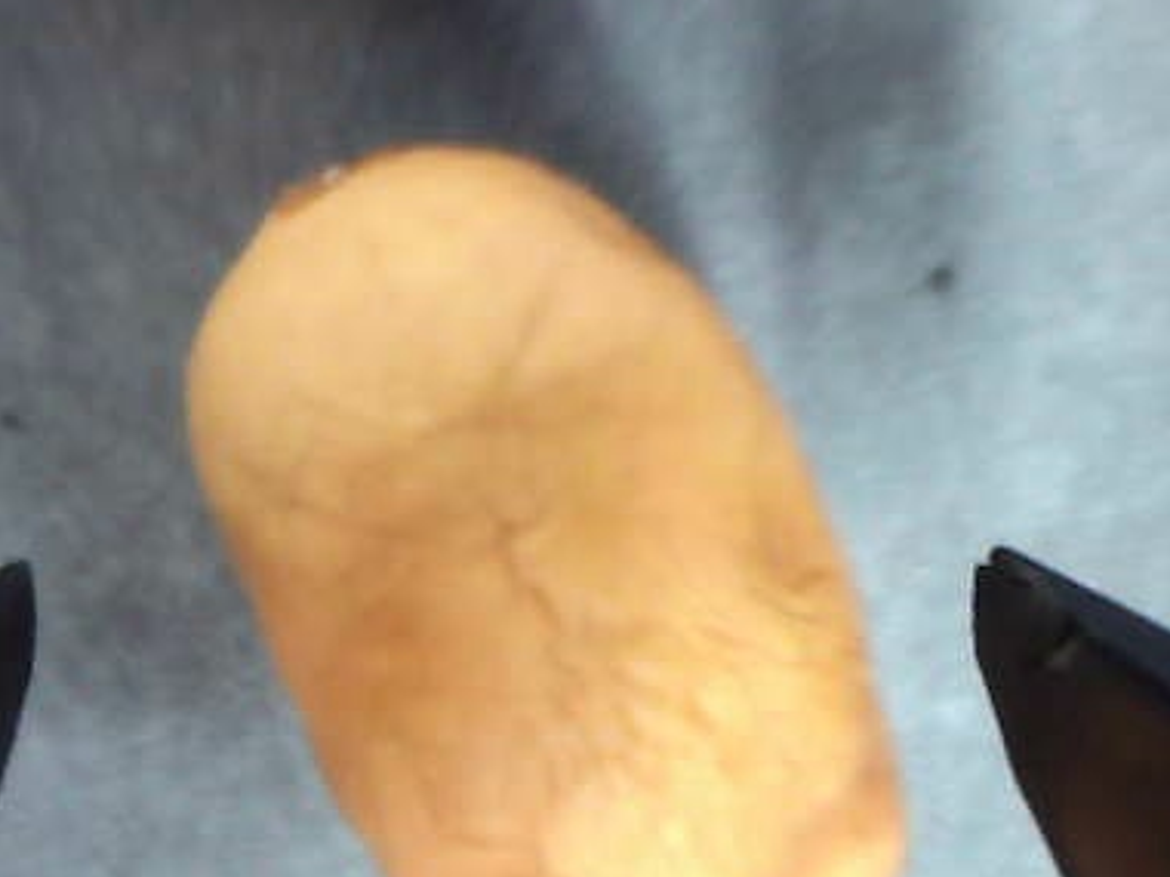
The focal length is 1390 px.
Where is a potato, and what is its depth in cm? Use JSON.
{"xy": [543, 580], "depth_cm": 12.0}
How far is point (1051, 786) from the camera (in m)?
0.12
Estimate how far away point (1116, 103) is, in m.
0.20
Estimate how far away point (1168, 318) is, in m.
0.20
